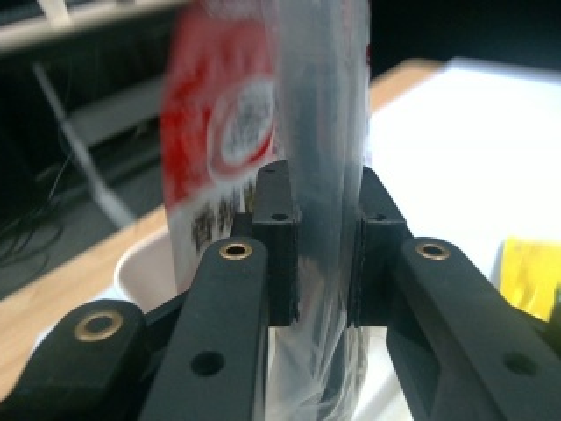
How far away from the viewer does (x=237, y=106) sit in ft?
0.718

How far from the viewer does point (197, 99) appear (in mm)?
186

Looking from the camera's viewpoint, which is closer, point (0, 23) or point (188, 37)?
point (188, 37)

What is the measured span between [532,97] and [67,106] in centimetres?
152.1

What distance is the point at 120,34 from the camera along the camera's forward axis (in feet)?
3.424

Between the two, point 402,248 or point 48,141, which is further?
point 48,141

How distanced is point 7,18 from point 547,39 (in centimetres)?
131.6

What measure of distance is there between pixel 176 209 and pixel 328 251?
0.124 metres

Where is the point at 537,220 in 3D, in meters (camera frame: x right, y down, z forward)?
(0.242, 0.009, 0.350)

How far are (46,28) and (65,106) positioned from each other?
558mm

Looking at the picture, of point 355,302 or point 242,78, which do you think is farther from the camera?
point 242,78

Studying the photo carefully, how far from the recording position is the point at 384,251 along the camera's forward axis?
0.085m

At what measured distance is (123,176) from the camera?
1.833 meters

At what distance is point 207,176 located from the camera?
0.707 ft

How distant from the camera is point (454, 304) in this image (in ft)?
0.202

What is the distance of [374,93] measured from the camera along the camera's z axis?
0.641m

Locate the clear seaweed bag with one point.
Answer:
(321, 158)

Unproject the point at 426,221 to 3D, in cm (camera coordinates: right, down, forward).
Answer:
(14.3, 1.1, 36.9)
